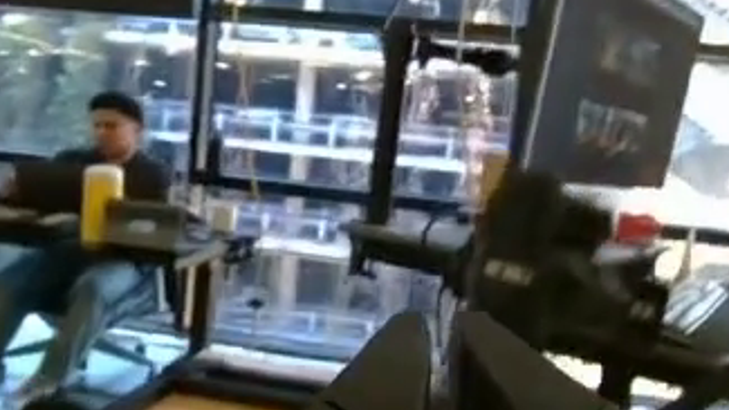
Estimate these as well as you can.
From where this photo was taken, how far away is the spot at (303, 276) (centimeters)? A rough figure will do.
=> 370 centimeters
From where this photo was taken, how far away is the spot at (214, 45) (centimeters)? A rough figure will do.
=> 369 centimeters
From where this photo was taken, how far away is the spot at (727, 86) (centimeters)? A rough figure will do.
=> 334 centimeters
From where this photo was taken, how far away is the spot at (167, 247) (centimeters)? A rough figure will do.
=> 217 centimeters
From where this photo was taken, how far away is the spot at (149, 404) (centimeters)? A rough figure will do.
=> 80 centimeters
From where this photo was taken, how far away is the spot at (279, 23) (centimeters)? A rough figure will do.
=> 365 centimeters
